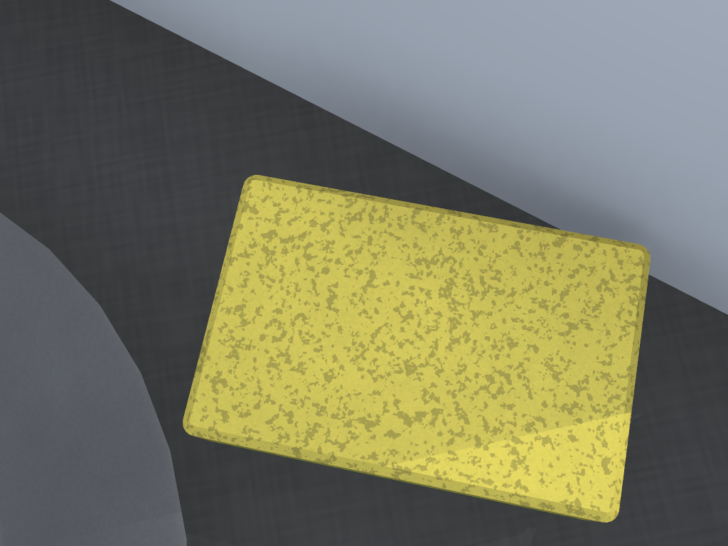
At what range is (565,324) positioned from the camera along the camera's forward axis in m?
0.182

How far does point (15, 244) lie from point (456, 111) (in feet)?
0.353

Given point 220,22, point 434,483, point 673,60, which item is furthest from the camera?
point 220,22

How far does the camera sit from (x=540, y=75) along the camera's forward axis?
0.156 meters

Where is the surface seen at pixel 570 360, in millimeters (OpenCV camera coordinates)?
(44, 19, 180)

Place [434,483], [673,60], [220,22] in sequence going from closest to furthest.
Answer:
[673,60]
[434,483]
[220,22]

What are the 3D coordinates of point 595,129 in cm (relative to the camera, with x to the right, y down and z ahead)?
(4.5, -2.8, 16.3)

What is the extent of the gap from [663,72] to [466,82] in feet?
0.153

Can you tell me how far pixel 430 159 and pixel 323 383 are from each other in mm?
72

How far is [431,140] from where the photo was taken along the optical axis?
209mm

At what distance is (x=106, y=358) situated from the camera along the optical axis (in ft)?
0.629

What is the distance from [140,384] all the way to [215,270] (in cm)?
4.0

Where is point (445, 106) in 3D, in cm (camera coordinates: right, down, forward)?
(1.8, -3.7, 18.8)

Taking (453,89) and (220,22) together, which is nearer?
(453,89)

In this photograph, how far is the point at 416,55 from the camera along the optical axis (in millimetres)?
174

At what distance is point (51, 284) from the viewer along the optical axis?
0.197 meters

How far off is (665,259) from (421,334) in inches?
2.51

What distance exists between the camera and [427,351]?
0.182m

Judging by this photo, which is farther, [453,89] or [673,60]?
[453,89]

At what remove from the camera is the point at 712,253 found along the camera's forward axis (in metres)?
0.184

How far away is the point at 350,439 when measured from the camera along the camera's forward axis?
0.178 meters

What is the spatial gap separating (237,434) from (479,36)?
0.310 ft

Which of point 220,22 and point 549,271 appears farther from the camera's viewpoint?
point 220,22
